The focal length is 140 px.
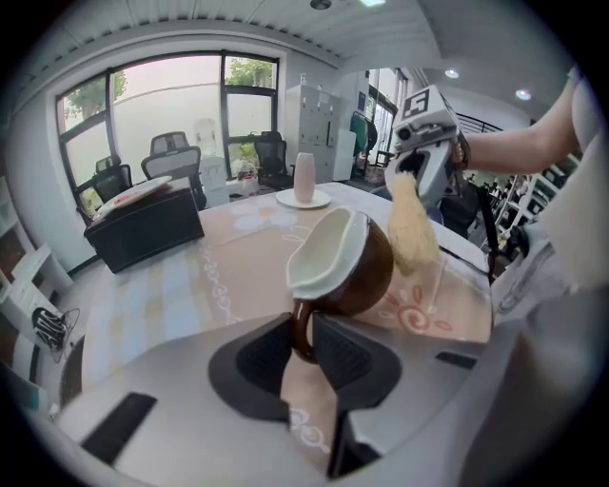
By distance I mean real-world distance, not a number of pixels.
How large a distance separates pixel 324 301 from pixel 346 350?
0.132 ft

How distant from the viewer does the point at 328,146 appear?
216.6 centimetres

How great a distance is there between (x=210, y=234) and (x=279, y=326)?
0.807 ft

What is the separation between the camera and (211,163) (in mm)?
1464

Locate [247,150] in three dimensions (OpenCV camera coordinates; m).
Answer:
(-0.915, -1.570, 2.106)

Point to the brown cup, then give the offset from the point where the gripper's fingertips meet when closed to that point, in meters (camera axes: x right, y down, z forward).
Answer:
(352, 272), offset (0.027, -0.033, -0.016)

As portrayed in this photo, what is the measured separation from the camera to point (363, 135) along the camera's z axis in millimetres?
2445

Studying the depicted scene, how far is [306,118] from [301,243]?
2.347m

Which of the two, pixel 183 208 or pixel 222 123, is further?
pixel 222 123

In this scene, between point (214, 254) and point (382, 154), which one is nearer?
point (214, 254)

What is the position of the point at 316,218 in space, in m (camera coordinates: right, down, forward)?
(0.033, -0.056, 0.318)

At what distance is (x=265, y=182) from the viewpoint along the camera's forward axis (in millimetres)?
1940

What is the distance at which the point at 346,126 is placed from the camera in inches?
84.70

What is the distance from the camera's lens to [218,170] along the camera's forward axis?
156.4cm

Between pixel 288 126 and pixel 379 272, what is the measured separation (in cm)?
255.8

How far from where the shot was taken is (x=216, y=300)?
15.0 cm

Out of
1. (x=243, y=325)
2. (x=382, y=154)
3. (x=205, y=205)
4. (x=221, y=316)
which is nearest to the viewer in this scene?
(x=243, y=325)

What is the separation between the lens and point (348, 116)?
6.723 ft
